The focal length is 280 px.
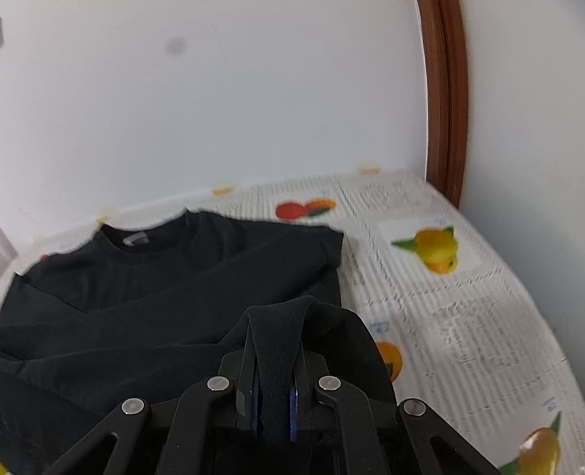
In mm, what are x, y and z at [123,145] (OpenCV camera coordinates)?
(-283, -163, 384)

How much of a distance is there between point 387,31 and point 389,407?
480mm

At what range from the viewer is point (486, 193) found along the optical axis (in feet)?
1.160

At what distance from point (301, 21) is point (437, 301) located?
0.411 metres

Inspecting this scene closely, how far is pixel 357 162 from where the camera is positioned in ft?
1.484

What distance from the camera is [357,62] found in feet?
1.175

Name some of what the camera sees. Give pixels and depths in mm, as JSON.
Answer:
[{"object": "patterned cloth", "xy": [469, 335], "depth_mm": 182}]

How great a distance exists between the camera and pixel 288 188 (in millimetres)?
427

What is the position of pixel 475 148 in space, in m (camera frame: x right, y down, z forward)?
(0.297, -0.148, 0.354)

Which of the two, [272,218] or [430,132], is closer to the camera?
[272,218]

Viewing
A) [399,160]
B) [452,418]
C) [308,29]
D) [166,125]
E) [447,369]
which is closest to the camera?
[452,418]

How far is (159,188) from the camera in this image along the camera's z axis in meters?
0.437

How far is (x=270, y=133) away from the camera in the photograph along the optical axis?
0.413m

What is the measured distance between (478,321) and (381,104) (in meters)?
0.356

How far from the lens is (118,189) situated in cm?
42.3

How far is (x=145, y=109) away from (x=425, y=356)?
0.483 meters

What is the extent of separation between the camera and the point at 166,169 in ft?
1.382
